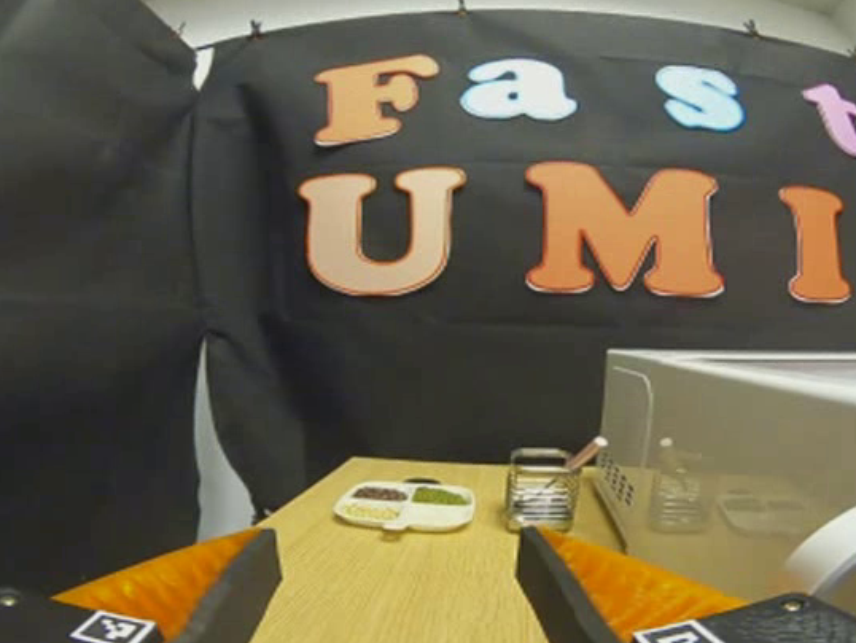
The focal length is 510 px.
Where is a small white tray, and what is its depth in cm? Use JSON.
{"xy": [385, 514], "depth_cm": 54.5}
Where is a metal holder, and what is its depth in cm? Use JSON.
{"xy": [541, 491], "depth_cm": 54.3}
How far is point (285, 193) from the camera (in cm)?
105.8
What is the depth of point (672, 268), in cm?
84.4
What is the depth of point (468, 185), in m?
0.942
